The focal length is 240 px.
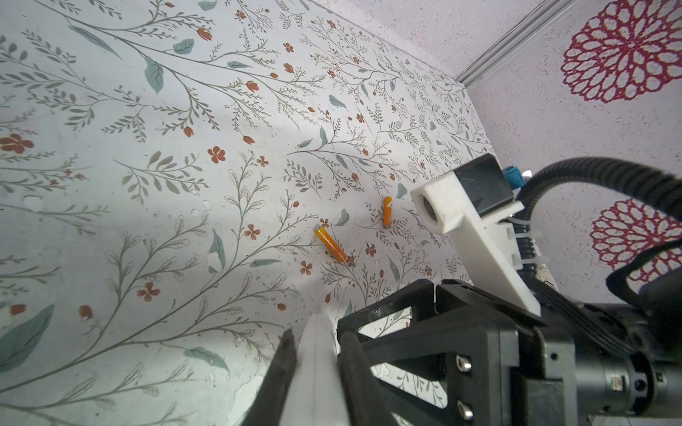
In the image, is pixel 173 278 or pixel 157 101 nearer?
pixel 173 278

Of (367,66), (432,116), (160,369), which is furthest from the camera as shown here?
(432,116)

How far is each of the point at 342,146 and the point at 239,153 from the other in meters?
0.14

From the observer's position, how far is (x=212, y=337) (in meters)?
0.18

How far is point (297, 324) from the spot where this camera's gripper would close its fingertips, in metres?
0.13

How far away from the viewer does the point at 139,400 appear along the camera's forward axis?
0.15 meters

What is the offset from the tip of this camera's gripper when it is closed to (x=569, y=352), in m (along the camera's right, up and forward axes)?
(0.106, -0.005, 0.007)

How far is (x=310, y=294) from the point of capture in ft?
0.76

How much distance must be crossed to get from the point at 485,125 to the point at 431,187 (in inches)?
29.40

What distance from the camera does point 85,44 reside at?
20.6cm

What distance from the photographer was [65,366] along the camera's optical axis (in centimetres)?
13.8

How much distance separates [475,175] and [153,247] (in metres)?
0.22

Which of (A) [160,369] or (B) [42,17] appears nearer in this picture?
(A) [160,369]

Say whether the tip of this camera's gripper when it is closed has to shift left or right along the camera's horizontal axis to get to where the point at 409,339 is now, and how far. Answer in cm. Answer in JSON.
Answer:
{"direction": "right", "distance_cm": 4.7}

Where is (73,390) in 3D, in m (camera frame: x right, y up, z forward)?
(-0.142, -0.097, 0.137)

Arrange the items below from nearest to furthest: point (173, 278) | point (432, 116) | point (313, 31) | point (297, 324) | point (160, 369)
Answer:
point (160, 369) < point (173, 278) < point (297, 324) < point (313, 31) < point (432, 116)

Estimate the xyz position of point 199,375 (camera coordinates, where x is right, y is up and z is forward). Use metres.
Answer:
(-0.085, -0.109, 0.168)

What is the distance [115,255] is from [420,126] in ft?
1.64

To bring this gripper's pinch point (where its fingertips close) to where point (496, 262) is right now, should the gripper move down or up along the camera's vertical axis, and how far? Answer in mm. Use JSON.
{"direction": "up", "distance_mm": 24}

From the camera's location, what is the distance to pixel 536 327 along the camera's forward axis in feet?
0.35

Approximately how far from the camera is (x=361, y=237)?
29.2 centimetres

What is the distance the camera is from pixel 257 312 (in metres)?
0.20

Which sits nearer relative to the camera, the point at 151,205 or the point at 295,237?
the point at 151,205

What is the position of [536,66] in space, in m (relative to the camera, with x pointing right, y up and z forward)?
(0.559, 0.349, 0.616)

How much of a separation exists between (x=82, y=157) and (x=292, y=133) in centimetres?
19.1

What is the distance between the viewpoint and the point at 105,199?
6.92 inches

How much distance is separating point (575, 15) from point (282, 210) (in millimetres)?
829
